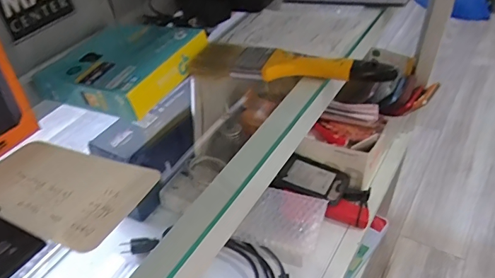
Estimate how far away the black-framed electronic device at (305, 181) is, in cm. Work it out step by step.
Edges: (280, 169), (343, 193)
Real size across the view ≈ 10.7 cm
Size in the image = √((343 - 280)² + (193 - 169)²) = 67 px
Focal length ≈ 430 px
Distance = focal length × real size / size in the image = 430 × 10.7 / 67 = 68.7 cm
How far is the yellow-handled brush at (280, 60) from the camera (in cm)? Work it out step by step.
Edges: (191, 60), (398, 73)
Real size across the view ≈ 20.2 cm
Size in the image = √((398 - 191)² + (73 - 60)²) = 207 px
Distance = focal length × real size / size in the image = 430 × 20.2 / 207 = 42.0 cm
